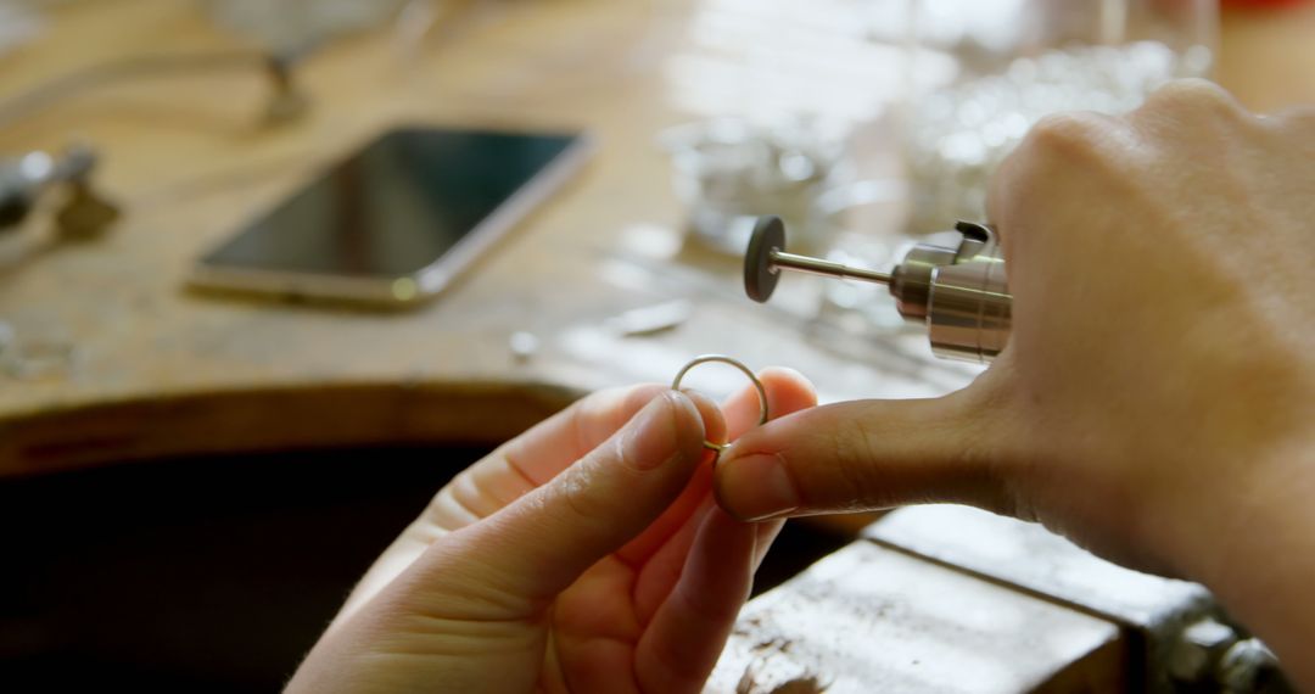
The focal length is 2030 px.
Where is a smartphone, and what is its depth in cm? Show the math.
Location: (393, 218)
Opposite edges: (192, 285), (582, 147)
Size in pixels = sqrt((582 - 192)**2 + (285 - 147)**2) = 414 px
Actual size ~ 13.1 cm
Depth = focal length * actual size / size in pixels = 2030 * 13.1 / 414 = 64.2 cm
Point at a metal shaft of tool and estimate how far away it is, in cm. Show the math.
Location: (826, 267)
Opposite edges: (772, 258), (889, 279)
Size in pixels = sqrt((889 - 772)**2 + (279 - 258)**2) = 119 px
Actual size ~ 2.3 cm
Depth = focal length * actual size / size in pixels = 2030 * 2.3 / 119 = 39.2 cm
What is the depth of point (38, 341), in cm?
58.6
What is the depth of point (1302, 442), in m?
0.324
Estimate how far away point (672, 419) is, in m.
0.389
